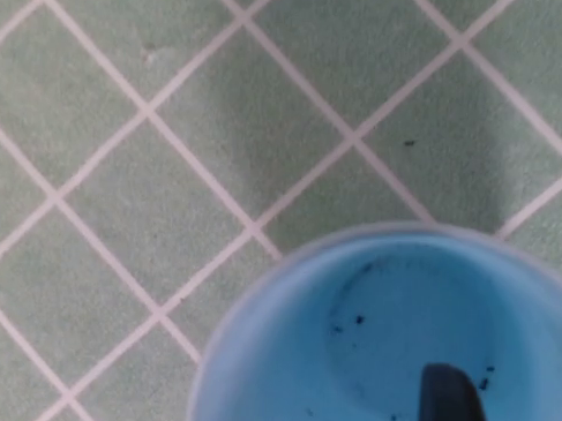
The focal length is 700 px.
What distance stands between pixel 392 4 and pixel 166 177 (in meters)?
0.092

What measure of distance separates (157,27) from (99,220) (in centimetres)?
6.7

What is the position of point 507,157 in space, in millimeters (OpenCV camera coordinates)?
(71, -17, 218)

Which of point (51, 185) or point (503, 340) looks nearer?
point (503, 340)

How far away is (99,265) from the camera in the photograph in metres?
0.235

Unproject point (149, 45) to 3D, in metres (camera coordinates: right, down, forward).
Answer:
(-0.043, -0.054, 0.232)

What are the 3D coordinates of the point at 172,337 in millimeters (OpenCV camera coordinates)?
(-36, 42, 231)

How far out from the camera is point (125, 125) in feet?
0.765

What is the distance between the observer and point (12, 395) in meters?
0.240

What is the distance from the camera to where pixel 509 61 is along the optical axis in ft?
0.715

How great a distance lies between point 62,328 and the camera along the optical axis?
237mm

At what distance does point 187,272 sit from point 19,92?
8.3cm

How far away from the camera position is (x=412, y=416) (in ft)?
0.689

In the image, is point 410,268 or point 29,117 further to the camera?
point 29,117

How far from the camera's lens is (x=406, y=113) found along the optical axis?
8.73 inches

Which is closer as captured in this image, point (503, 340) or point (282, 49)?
point (503, 340)

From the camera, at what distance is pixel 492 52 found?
0.219 m

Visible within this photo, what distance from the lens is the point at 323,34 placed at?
22.5 centimetres

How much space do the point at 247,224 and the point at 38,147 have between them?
0.248ft
